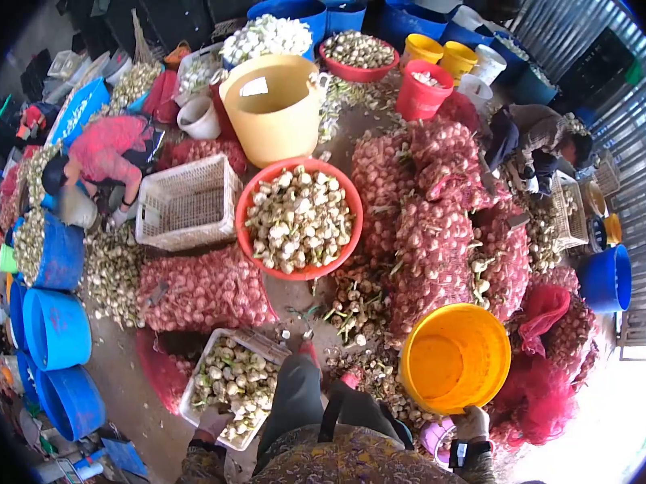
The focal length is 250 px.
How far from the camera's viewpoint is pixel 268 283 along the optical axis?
119.4 centimetres

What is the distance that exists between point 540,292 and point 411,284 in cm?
88.7

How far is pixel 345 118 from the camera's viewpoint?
1.37 m

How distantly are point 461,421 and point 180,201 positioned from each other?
156.5 cm

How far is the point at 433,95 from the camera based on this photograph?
3.682ft

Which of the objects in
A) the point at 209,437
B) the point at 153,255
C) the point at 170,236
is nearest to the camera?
the point at 209,437

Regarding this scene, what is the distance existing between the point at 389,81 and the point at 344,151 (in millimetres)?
741

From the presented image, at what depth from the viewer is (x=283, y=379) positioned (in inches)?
23.54

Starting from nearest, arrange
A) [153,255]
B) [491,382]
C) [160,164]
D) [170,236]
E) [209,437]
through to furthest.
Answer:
[209,437]
[491,382]
[170,236]
[153,255]
[160,164]

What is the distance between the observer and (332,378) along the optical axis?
1075 mm

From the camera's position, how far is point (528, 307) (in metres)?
1.03

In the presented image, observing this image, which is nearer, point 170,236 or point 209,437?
point 209,437

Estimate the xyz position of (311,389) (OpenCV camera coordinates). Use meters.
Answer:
(-0.035, 0.399, 0.585)

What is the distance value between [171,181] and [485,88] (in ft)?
7.07

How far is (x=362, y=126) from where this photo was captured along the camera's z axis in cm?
138.1

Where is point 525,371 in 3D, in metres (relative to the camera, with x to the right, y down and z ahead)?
(1.100, 0.712, 0.869)

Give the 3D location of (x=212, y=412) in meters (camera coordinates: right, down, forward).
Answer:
(-0.268, 0.401, 0.442)

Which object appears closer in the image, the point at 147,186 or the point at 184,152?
the point at 147,186

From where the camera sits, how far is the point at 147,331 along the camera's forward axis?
3.489ft

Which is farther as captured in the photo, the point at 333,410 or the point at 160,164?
the point at 160,164

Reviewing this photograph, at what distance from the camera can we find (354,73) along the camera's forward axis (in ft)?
4.38

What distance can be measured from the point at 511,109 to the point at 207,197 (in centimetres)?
186.9

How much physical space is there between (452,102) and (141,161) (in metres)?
1.93
